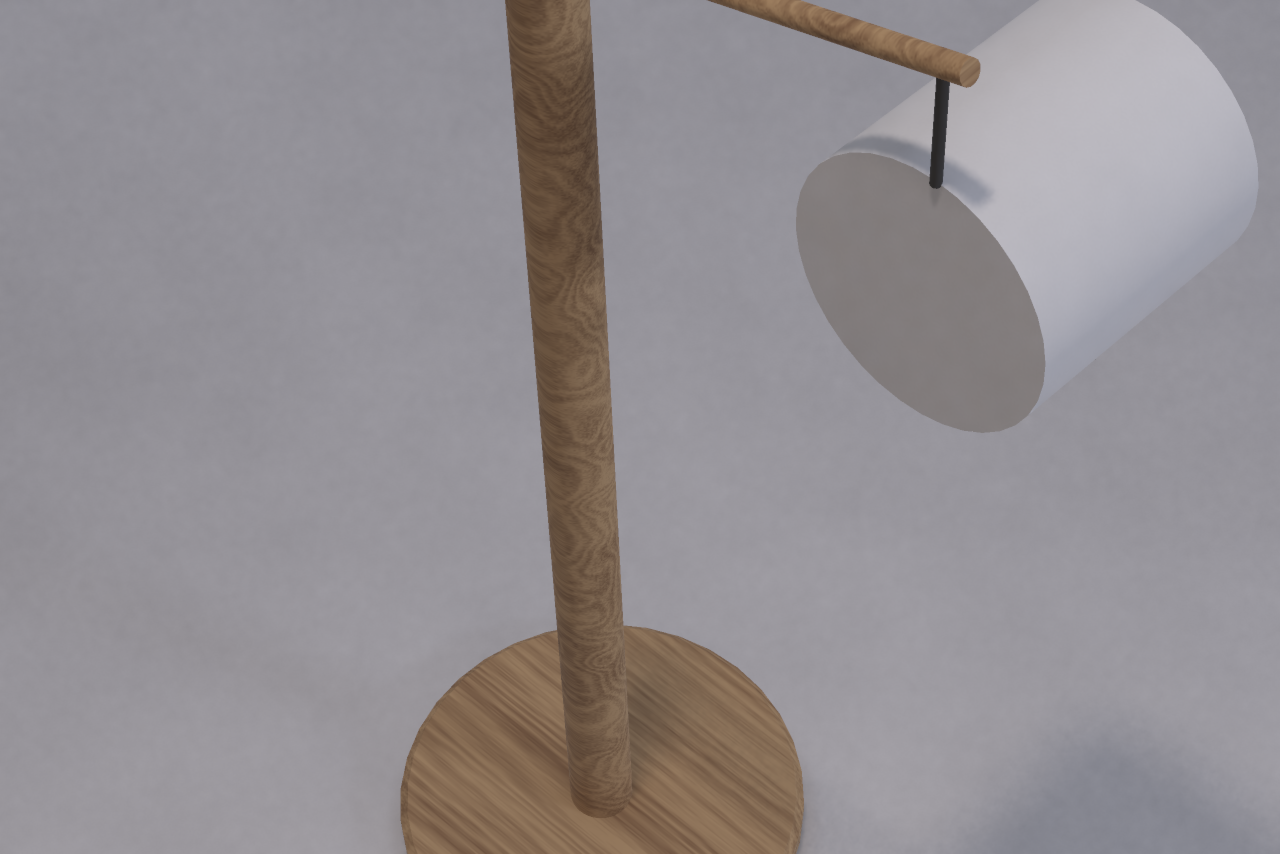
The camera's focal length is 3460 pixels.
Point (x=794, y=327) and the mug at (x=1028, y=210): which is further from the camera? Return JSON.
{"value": "point (x=794, y=327)"}
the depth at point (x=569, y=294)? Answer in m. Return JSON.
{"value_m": 1.05}
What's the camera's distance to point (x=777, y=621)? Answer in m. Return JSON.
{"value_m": 1.38}
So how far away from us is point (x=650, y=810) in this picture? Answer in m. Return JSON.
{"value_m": 1.31}
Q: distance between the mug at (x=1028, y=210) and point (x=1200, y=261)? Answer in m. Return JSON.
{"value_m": 0.07}
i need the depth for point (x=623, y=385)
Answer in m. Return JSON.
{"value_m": 1.45}
